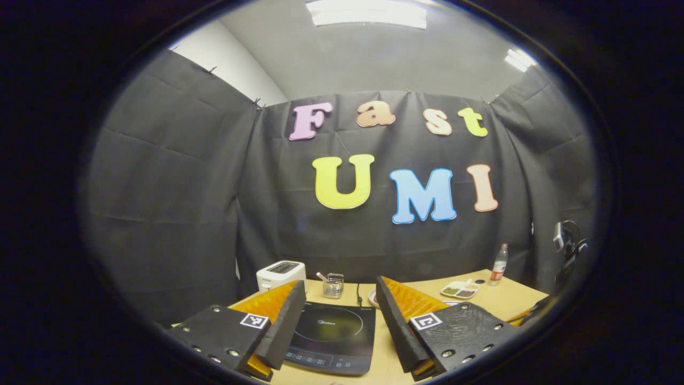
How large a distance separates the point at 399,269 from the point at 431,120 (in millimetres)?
1081

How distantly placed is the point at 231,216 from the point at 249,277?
18.60 inches

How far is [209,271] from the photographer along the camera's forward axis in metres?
0.625

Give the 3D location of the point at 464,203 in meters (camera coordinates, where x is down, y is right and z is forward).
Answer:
(0.048, 0.711, 0.800)

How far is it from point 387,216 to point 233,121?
4.332 ft

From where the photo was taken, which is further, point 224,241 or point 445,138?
point 445,138

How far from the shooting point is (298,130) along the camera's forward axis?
1100 millimetres

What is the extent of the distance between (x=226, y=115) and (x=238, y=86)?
995 mm

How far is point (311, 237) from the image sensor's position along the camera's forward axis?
0.926m

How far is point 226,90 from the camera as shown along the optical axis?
0.876 m

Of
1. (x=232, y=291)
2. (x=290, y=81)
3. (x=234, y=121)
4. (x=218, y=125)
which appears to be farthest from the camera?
(x=290, y=81)

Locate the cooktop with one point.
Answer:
(332, 337)

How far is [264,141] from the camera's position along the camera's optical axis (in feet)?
3.672

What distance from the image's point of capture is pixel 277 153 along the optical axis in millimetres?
1072

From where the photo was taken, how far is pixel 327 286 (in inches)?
26.63

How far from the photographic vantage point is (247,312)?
75 millimetres

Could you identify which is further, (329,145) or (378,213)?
(329,145)

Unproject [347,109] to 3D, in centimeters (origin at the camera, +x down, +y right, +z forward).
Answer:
(-70.9, 4.1, 108.4)
